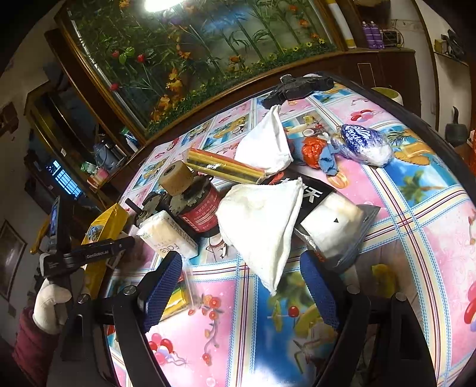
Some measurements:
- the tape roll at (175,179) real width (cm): 3.3
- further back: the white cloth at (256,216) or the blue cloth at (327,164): blue cloth
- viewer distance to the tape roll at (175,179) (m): 0.172
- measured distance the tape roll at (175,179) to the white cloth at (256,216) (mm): 90
